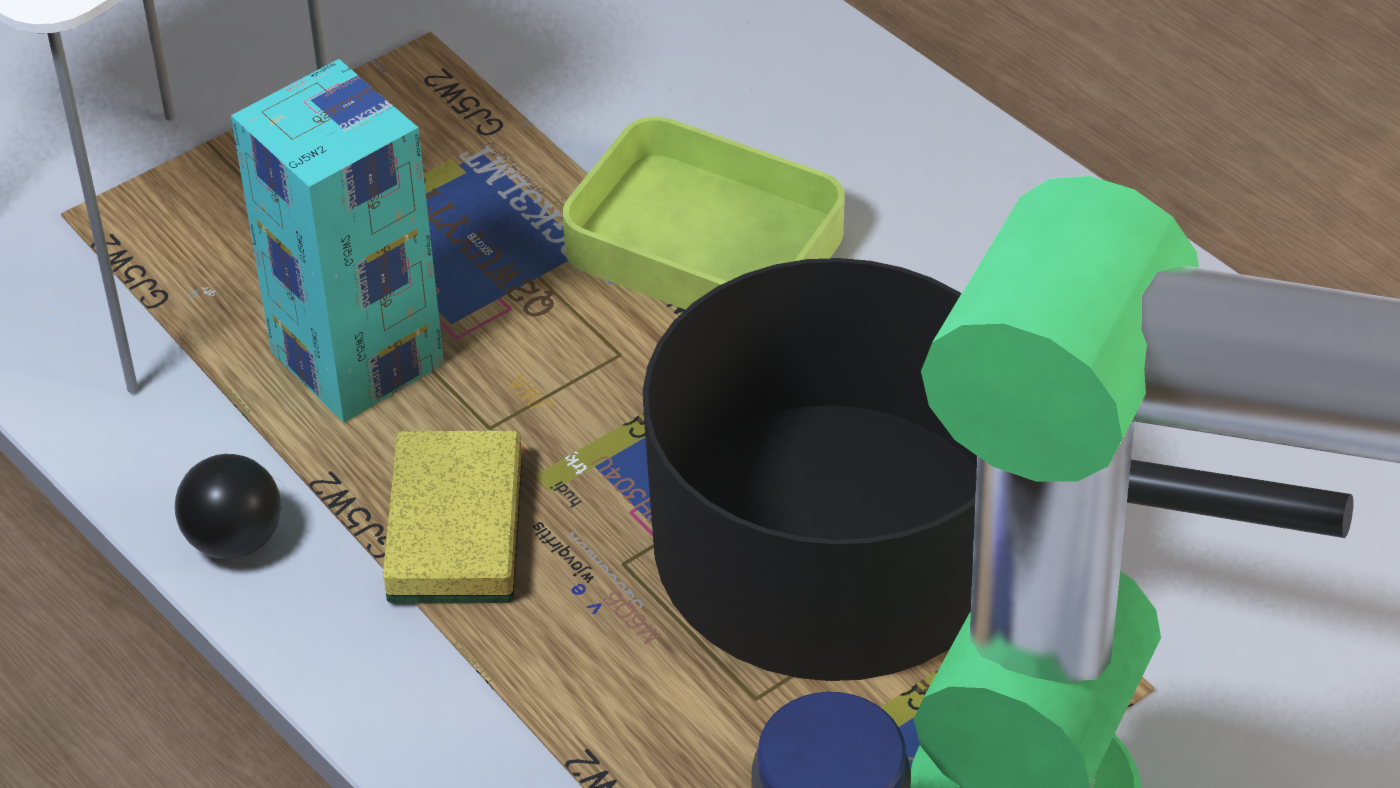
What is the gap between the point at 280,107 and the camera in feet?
5.208

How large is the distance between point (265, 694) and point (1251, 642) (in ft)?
1.700

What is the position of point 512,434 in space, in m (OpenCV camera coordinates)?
(-0.103, 0.022, 1.642)

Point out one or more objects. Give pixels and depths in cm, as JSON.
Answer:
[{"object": "box", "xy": [341, 237], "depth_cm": 158.7}, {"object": "ball", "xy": [227, 506], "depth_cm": 157.9}]

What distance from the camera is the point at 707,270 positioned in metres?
1.757

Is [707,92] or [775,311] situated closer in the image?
[775,311]

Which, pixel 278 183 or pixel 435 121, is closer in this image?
pixel 278 183

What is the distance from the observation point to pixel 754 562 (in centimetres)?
149.6

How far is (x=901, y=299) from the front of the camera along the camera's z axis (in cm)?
161.1

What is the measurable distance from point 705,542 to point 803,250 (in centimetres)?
27.3

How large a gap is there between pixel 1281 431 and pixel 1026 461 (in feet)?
0.342

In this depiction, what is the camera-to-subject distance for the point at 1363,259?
2655mm

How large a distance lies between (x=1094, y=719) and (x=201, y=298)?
645 millimetres

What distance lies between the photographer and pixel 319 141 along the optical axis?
1.569 metres

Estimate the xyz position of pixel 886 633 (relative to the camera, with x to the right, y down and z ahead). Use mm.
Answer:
(96, 123, 1530)

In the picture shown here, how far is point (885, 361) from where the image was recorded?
164.9 centimetres

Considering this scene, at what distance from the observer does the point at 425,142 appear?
1840 mm

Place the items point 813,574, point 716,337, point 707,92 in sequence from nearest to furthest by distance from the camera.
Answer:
1. point 813,574
2. point 716,337
3. point 707,92
